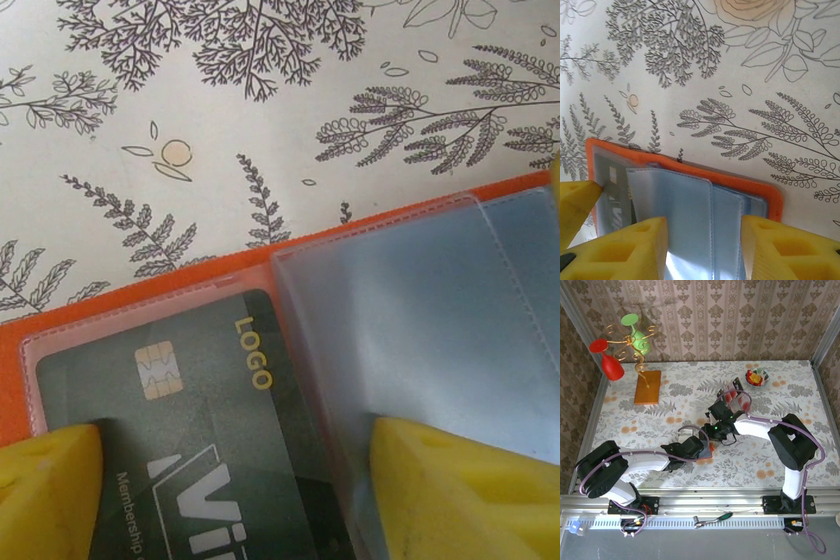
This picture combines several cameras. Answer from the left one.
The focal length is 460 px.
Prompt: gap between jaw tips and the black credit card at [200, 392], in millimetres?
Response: 13

